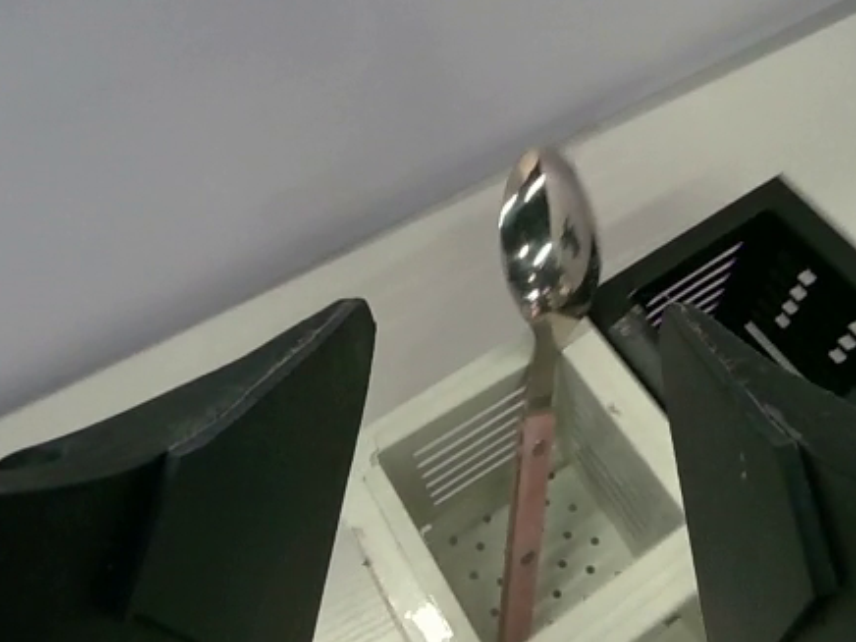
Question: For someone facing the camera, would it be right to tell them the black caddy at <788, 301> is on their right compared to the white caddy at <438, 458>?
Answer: no

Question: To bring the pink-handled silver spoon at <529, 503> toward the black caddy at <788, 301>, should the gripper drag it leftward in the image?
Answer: no

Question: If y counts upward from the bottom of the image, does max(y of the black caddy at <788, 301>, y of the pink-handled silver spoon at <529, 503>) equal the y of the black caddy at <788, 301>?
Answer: yes

